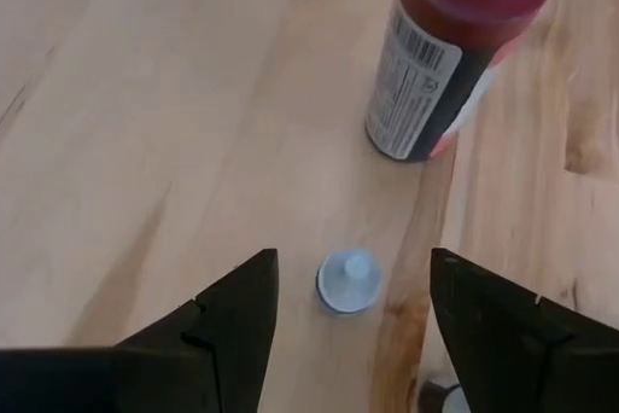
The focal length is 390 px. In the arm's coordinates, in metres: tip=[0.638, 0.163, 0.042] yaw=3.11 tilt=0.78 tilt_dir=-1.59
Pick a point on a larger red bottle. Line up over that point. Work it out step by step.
Larger red bottle: pixel (461, 18)
Going straight down, the gripper lands at: (352, 284)
Offset right in the image: about 0.020 m
Offset up in the image: about 0.043 m
Image right, in the arm's axes = (cos(yaw), sin(yaw)) = (cos(3.11), sin(3.11)) = (-1.000, 0.032)
Image up, in the arm's axes = (-sin(yaw), cos(yaw)) = (-0.032, -1.000)
Move = offset right * image right + offset up * image up = 0.020 * (-1.000, 0.032) + 0.043 * (-0.032, -1.000) = (-0.021, -0.042) m
Goal = tip + move = (0.638, 0.163) + (-0.021, -0.042) = (0.617, 0.121) m
Length of the move = sqrt((-0.021)^2 + (-0.042)^2) = 0.047 m
Already lined up (within 0.02 m)? 0.047 >= 0.02, so no
